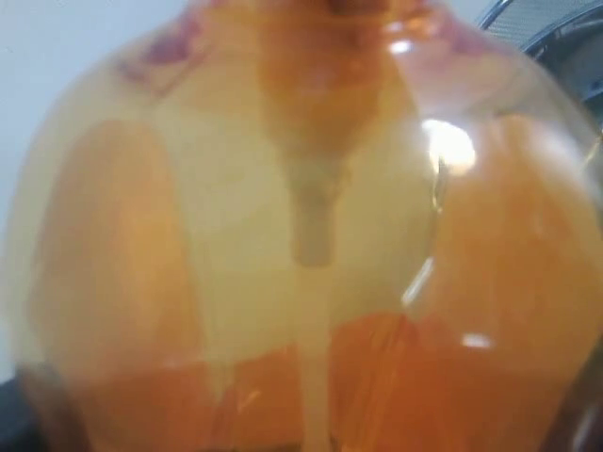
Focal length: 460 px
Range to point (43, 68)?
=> 42.8cm.
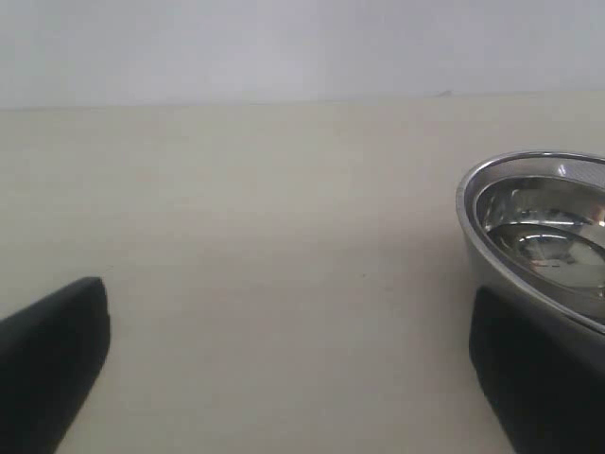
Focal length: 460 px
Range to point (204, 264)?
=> 38.4cm.
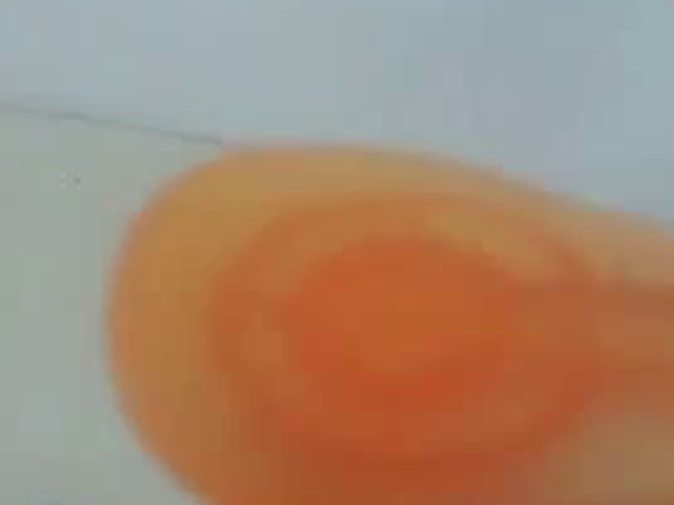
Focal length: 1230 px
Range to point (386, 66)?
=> 54.5cm.
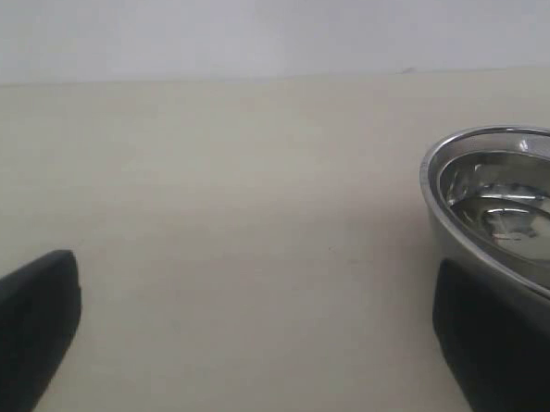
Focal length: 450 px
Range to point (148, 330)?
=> 31.1cm.
